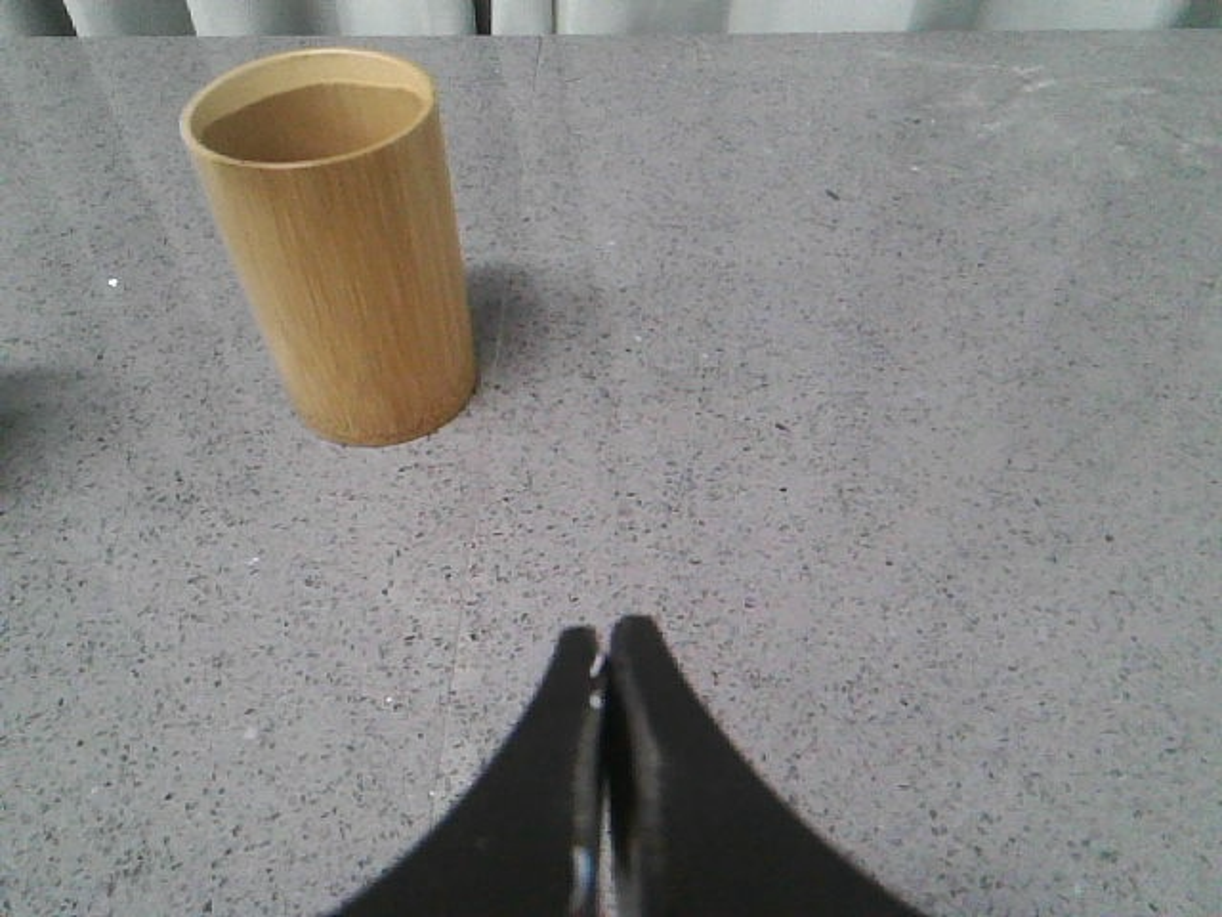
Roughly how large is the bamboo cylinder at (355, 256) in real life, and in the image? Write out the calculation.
Physical size ≈ 14.7 cm
Edges: (288, 54), (416, 436)
Size in the image = √((416 − 288)² + (436 − 54)²) = 403 px
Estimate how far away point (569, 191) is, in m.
0.51
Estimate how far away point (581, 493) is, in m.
0.36
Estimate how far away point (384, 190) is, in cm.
30.4
